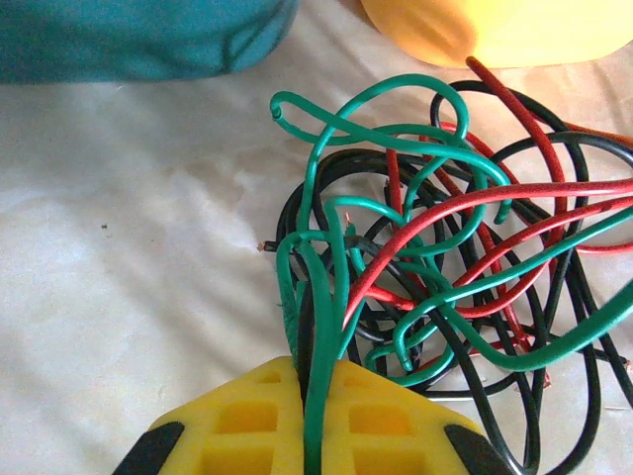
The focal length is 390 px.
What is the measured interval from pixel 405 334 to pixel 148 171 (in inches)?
3.95

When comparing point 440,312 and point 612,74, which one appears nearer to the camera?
point 440,312

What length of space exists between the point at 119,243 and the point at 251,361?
5.6 centimetres

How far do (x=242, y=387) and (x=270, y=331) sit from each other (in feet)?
0.156

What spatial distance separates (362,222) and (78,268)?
0.094 metres

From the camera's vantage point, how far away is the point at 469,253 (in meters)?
0.136

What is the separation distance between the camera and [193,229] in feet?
0.425

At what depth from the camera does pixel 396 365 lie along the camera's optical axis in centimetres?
12.7

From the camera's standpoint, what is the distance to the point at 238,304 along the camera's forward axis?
0.410 ft

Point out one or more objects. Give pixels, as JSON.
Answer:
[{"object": "green cable", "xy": [318, 328]}]

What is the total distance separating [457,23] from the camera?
0.143 m

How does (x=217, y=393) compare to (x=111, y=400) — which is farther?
(x=111, y=400)

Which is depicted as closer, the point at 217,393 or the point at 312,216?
the point at 217,393

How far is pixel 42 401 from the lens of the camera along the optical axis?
0.107m

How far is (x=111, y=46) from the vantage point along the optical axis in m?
0.120

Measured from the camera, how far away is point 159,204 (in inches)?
5.10

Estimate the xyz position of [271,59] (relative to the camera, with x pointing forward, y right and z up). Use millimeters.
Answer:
(155, -15, 73)

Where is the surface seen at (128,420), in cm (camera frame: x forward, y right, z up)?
(11.0, -5.2, -5.1)
